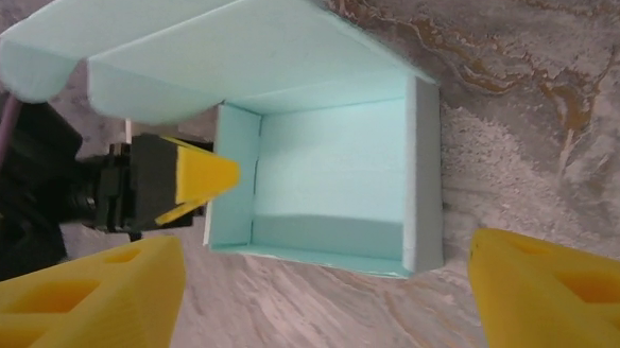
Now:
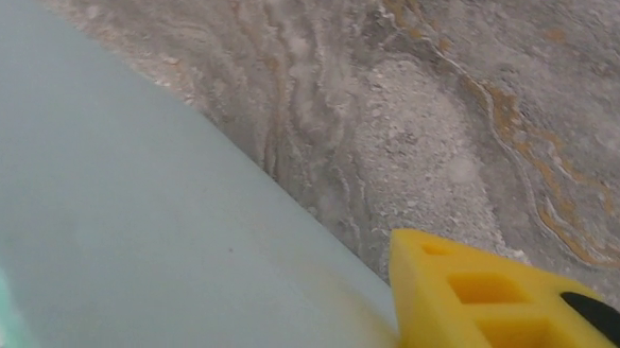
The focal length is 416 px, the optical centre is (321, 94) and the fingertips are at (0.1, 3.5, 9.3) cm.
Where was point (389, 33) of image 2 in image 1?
[354, 24]
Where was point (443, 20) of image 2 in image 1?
out of view
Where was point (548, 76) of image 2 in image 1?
out of view
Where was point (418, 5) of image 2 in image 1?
out of view
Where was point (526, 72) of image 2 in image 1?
[430, 0]
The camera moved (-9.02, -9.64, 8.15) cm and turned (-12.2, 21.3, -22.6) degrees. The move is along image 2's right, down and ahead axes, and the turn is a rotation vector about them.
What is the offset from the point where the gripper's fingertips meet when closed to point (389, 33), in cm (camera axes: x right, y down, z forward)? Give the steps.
Same point in image 1: (354, 24)
Lens distortion: small
Without the rotation = (354, 24) rotated by (12.2, -21.3, 22.6) degrees = (243, -86)
Disparity in x = 243 − 389 = -146 px
Pixels from centre = 243 − 321 = -78 px
Depth = (focal length × move right − pixels from centre × move ahead) ÷ disparity = (416 × (-9.02) − (-78) × 8.15) ÷ (-146) = (-3752.32 − (-635.7)) ÷ (-146) = -3116.62 ÷ (-146) = 21.3 cm
Right of the camera = (x − centre x) × depth ÷ focal length = (389 − 321) × 21.3 ÷ 416 = 3.5 cm
Down from the camera = (y − centre y) × depth ÷ focal length = (33 − 94) × 21.3 ÷ 416 = -3.1 cm
From the fingertips = (right, down, depth) − fingertips = (3.5, -3.1, 21.3) − (0.1, 3.5, 9.3) = (3.4, -6.6, 12.0) cm
Would the fingertips close on that exact spot? no
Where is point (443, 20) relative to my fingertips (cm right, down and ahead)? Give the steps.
Same point in image 1: out of view, so can't triangulate
Depth by eye ≈ 20.6 cm
Right of the camera = (x − centre x) × depth ÷ focal length = (443 − 321) × 20.6 ÷ 416 = 6.0 cm
Down from the camera = (y − centre y) × depth ÷ focal length = (20 − 94) × 20.6 ÷ 416 = -3.7 cm
From the fingertips = (right, down, depth) − fingertips = (6.0, -3.7, 20.6) − (0.1, 3.5, 9.3) = (5.9, -7.2, 11.3) cm
Would the fingertips close on that exact spot? no
